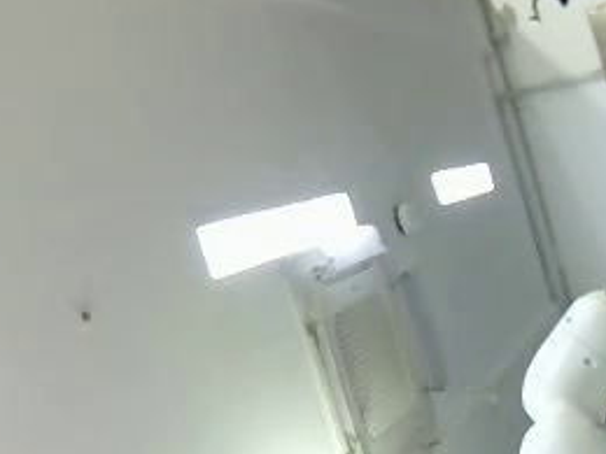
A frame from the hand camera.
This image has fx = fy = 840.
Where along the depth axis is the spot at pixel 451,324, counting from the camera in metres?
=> approx. 4.17 m
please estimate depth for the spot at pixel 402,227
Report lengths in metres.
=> approx. 3.99 m
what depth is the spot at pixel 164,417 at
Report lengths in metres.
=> approx. 2.30 m
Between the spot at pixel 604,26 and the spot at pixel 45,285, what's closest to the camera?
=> the spot at pixel 45,285
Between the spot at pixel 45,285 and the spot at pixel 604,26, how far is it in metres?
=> approx. 5.13 m
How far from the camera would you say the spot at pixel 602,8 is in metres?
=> approx. 5.97 m
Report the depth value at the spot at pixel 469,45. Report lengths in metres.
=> approx. 5.81 m
